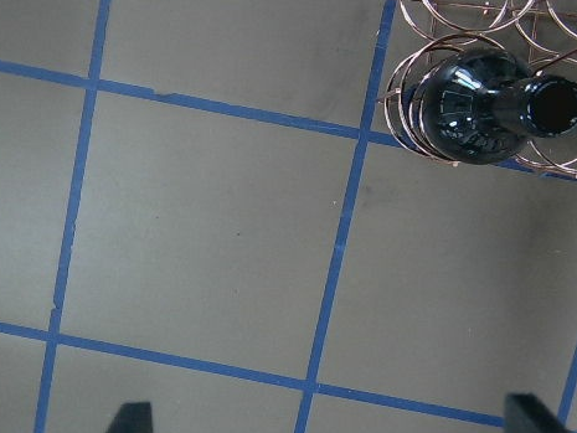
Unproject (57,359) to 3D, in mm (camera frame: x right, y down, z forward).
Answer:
(-217, 134, 544)

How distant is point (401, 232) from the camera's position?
20.45 inches

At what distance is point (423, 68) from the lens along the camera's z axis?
49.3 centimetres

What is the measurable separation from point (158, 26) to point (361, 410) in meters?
0.40

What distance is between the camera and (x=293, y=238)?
1.712 feet

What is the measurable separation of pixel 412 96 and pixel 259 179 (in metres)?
0.15

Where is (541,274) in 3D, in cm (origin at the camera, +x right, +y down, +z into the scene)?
(23.0, 5.3, 52.4)

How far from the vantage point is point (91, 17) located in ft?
1.62

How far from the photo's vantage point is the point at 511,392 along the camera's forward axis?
542 mm

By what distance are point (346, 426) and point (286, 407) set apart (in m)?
0.06

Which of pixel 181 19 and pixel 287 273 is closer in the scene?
pixel 181 19

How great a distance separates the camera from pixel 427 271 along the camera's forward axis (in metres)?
0.53

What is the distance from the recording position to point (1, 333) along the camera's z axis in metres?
0.54

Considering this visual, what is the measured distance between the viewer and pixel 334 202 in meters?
0.52

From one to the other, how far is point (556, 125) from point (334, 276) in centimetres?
29.9

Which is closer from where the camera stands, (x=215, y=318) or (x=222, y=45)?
(x=222, y=45)

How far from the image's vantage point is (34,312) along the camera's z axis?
537 mm

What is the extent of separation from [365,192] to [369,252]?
0.179 feet

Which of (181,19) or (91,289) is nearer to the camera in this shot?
(181,19)

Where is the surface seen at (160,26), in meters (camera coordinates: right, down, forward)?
(-0.111, -0.166, 0.493)

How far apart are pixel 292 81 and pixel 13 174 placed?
265 millimetres
